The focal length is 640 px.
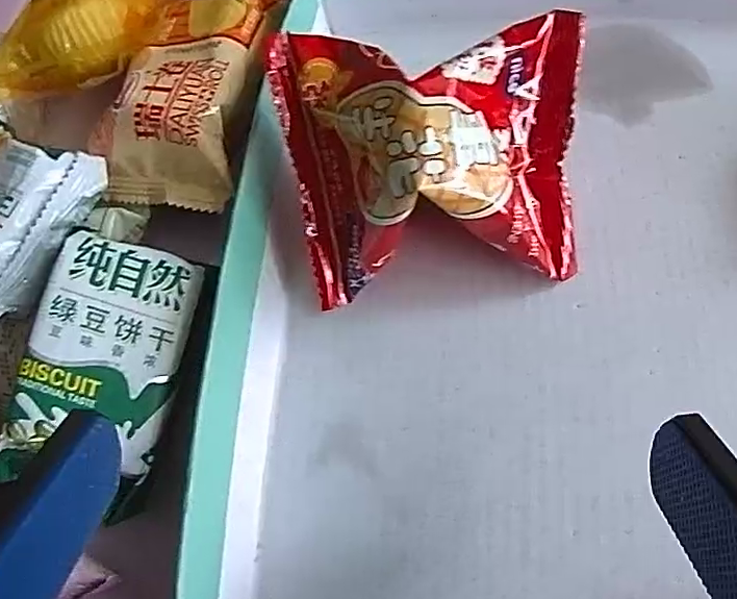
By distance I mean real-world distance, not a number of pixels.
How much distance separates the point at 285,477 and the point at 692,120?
0.164m

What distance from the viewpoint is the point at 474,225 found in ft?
0.489

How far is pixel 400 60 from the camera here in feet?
0.700

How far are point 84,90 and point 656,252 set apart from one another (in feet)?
0.666

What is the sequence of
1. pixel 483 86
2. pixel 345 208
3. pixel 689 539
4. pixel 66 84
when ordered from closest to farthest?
pixel 689 539 → pixel 483 86 → pixel 345 208 → pixel 66 84

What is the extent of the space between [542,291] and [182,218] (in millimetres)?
117

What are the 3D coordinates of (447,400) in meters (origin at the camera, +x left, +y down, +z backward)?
(-0.020, 0.026, -0.160)

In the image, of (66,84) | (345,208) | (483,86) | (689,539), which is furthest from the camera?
(66,84)

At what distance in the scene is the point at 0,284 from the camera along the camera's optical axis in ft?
0.521

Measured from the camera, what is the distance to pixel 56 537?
8.5cm

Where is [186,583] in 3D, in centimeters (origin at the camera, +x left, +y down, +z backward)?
(3.8, 6.1, -12.4)

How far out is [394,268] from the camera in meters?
0.179

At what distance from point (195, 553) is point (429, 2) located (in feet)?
0.630

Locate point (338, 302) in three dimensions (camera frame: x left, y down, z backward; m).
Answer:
(0.008, 0.001, -0.175)

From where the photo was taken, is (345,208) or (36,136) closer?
(345,208)

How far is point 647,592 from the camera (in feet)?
0.427

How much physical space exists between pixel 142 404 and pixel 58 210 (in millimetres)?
65

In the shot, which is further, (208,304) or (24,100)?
(24,100)

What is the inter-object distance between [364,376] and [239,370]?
0.033 m

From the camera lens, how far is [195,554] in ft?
0.421

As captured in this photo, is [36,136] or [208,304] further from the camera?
[36,136]

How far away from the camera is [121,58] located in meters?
0.206

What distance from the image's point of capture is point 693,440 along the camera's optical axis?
9.5 centimetres
